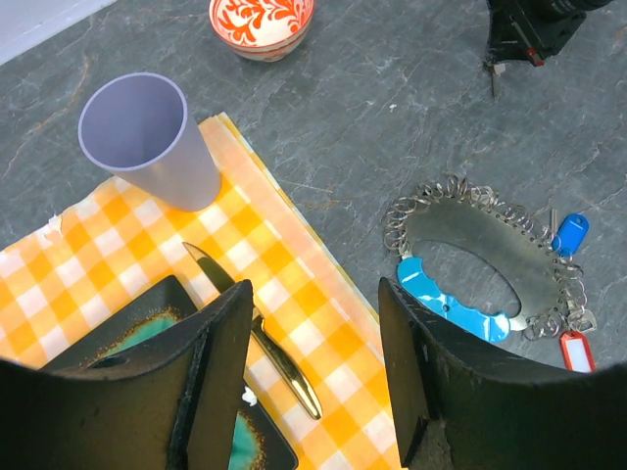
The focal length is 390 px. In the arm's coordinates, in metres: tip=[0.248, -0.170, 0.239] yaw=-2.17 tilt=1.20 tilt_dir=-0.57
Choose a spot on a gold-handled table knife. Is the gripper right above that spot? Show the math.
Gold-handled table knife: at (214, 271)
Spot straight below the gripper: (337, 329)
Gap right in the image ≈ -0.122 m
Gap up in the image ≈ 0.057 m
Image right, in the arm's axes = (cos(yaw), sin(yaw)) = (cos(-2.17), sin(-2.17)) = (-0.564, -0.826)
Image up, in the arm's axes = (-sin(yaw), cos(yaw)) = (0.826, -0.564)
Move = gap right * image right + gap up * image up = -0.122 * (-0.564, -0.826) + 0.057 * (0.826, -0.564) = (0.116, 0.069) m
Goal = tip + move = (0.248, -0.170) + (0.116, 0.069) = (0.364, -0.101) m
Length of the move = sqrt(0.116^2 + 0.069^2) = 0.135 m
Lined up (within 0.02 m)? 0.135 >= 0.02, so no
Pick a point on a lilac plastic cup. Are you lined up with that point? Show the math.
Lilac plastic cup: at (138, 129)
Spot straight below the gripper: (337, 329)
Gap right in the image ≈ -0.172 m
Gap up in the image ≈ 0.168 m
Image right, in the arm's axes = (cos(yaw), sin(yaw)) = (cos(-2.17), sin(-2.17)) = (-0.564, -0.826)
Image up, in the arm's axes = (-sin(yaw), cos(yaw)) = (0.826, -0.564)
Move = gap right * image right + gap up * image up = -0.172 * (-0.564, -0.826) + 0.168 * (0.826, -0.564) = (0.236, 0.047) m
Goal = tip + move = (0.248, -0.170) + (0.236, 0.047) = (0.484, -0.123) m
Length of the move = sqrt(0.236^2 + 0.047^2) = 0.241 m
Lined up (within 0.02 m)? 0.241 >= 0.02, so no
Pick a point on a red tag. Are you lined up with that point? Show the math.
Red tag: at (573, 342)
Spot straight below the gripper: (337, 329)
Gap right in the image ≈ 0.212 m
Gap up in the image ≈ -0.015 m
Image right, in the arm's axes = (cos(yaw), sin(yaw)) = (cos(-2.17), sin(-2.17)) = (-0.564, -0.826)
Image up, in the arm's axes = (-sin(yaw), cos(yaw)) = (0.826, -0.564)
Move = gap right * image right + gap up * image up = 0.212 * (-0.564, -0.826) + (-0.015) * (0.826, -0.564) = (-0.132, -0.167) m
Goal = tip + move = (0.248, -0.170) + (-0.132, -0.167) = (0.116, -0.337) m
Length of the move = sqrt((-0.132)^2 + (-0.167)^2) = 0.213 m
Lined up (within 0.02 m)? 0.213 >= 0.02, so no
